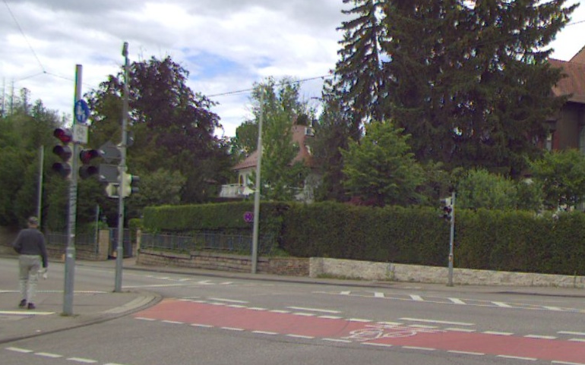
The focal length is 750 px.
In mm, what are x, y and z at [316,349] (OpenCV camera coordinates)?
(302, 1969, 9094)

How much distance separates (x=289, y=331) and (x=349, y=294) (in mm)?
6862

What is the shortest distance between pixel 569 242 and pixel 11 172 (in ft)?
172

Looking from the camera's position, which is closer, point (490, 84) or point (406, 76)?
point (490, 84)

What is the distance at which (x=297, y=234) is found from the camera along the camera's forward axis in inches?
1348

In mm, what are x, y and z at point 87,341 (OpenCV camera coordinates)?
(-2691, 2050, 10216)

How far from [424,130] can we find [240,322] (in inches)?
1164

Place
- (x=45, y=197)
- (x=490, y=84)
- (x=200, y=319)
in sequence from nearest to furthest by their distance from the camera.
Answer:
(x=200, y=319)
(x=490, y=84)
(x=45, y=197)

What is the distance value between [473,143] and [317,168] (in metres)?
29.9

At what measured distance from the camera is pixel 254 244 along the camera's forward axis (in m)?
35.4

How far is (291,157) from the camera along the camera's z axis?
62591 millimetres

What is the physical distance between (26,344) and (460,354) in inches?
225

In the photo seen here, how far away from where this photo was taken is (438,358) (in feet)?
27.4

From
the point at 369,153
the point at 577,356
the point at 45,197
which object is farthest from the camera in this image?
the point at 45,197

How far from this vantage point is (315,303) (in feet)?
48.9

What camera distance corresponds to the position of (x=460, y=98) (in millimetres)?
47910

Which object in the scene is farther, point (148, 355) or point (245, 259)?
point (245, 259)

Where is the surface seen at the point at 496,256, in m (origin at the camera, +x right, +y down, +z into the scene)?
(7.85, 2.74, 27.97)

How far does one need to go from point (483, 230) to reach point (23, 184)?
4435 centimetres

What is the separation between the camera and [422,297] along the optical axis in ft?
56.1

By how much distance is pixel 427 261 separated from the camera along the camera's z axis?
29.4 metres

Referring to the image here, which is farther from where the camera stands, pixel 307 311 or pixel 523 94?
pixel 523 94

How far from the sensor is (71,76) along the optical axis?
1375 centimetres
